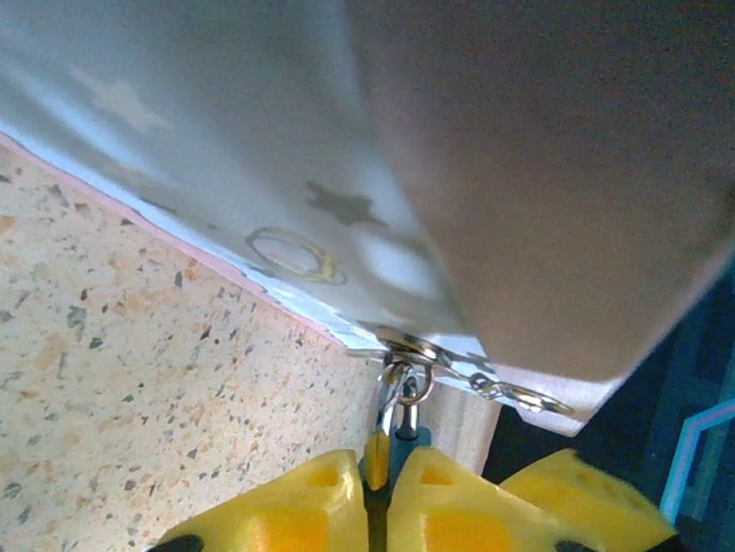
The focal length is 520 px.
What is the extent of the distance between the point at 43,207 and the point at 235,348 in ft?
0.182

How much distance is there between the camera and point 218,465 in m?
0.123

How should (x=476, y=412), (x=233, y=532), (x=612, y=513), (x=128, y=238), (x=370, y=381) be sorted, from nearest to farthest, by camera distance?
(x=233, y=532) < (x=128, y=238) < (x=612, y=513) < (x=370, y=381) < (x=476, y=412)

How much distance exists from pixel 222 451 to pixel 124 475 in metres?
0.029

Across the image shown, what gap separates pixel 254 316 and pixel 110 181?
5.5 centimetres

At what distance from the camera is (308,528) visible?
70 millimetres

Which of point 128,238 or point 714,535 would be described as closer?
point 128,238

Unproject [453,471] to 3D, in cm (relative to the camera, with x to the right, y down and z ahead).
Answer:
(1.3, 3.1, 8.0)

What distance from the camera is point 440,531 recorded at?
69mm

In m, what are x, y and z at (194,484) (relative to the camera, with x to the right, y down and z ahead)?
(-0.039, 0.047, 0.116)

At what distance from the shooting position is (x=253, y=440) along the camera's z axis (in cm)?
13.5

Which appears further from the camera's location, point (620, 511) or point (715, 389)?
point (715, 389)

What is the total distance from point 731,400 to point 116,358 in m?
0.691

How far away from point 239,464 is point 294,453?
2.9 cm

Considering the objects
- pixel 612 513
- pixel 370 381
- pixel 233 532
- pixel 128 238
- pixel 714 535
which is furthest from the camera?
pixel 714 535

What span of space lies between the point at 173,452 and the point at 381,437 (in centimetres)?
4.7

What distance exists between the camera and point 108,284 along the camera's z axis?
0.083 meters

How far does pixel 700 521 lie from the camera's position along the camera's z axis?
57.6cm

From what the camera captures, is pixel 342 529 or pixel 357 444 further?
pixel 357 444

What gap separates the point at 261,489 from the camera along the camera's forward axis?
0.074m

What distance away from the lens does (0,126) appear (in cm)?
6.4

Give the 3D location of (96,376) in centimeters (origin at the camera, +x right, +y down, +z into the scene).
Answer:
(-4.5, 1.7, 8.5)

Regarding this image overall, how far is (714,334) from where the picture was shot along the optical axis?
60.3 cm
